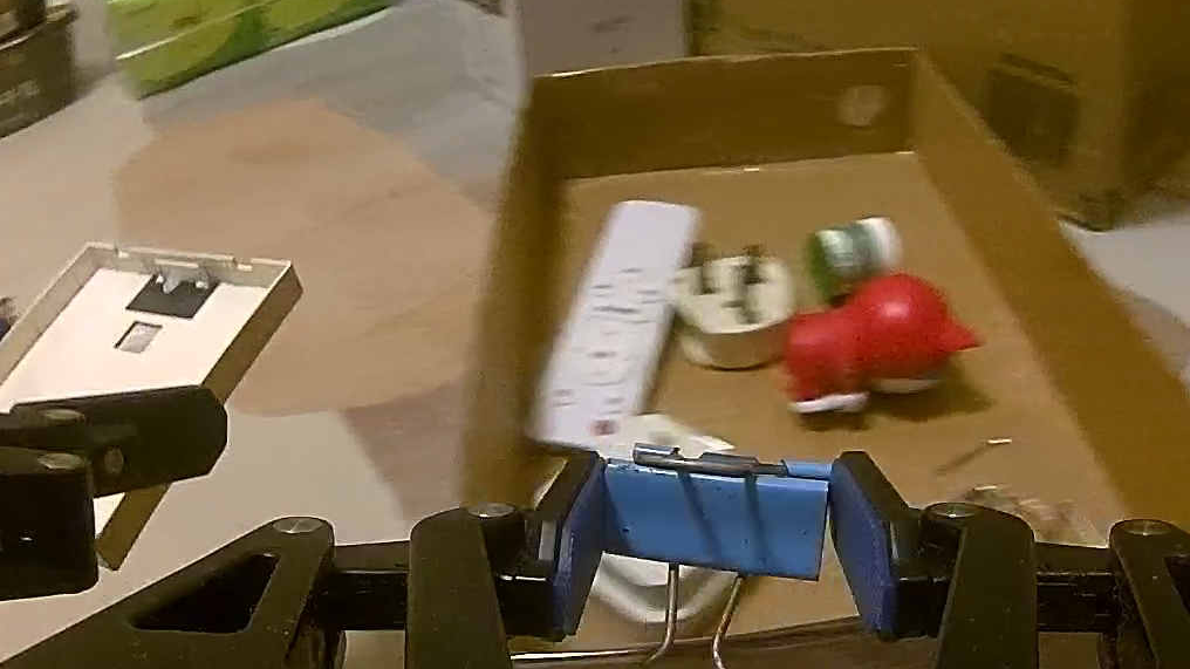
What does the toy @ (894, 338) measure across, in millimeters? 40 mm
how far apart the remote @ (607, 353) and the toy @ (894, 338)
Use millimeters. 111 mm
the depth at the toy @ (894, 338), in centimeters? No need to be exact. 31 cm
